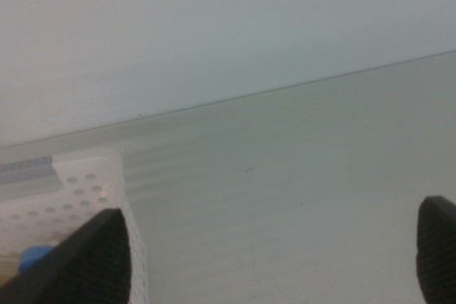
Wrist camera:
- the basket at (7, 208) depth along approach from the jaw tips: 25.4 cm
- the basket at (7, 208) horizontal side vs hand: Left
